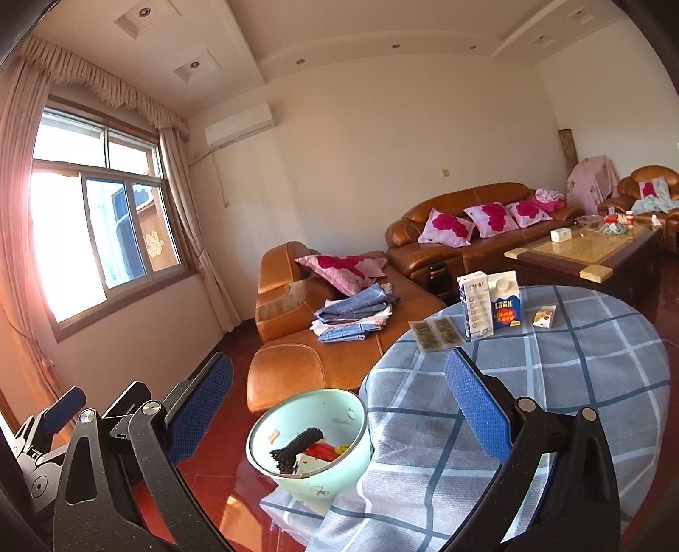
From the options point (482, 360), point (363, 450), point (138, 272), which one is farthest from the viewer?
point (138, 272)

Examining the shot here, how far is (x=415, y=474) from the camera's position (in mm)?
230

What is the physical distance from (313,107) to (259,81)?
2.431 ft

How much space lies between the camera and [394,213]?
276.4 cm

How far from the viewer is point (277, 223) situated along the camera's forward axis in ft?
9.06

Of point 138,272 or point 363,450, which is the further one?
point 138,272

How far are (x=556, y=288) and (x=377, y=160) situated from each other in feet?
8.34

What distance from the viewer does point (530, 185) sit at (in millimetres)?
2599

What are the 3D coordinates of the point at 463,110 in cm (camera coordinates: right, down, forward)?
(156.9, -207.4, 245.9)

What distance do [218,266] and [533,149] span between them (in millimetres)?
4370

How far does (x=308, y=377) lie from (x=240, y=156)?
8.426 ft

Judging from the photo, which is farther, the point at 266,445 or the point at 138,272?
the point at 138,272

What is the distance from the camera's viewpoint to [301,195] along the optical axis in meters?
2.71

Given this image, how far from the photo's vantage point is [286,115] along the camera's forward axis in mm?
2512

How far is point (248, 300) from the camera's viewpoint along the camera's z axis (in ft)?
9.49

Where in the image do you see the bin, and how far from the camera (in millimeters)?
(312, 446), 439 millimeters

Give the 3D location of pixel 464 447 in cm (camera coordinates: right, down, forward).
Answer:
(15.6, 20.3, 23.9)

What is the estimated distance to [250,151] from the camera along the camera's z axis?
2.59m

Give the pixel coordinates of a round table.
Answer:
(594, 382)
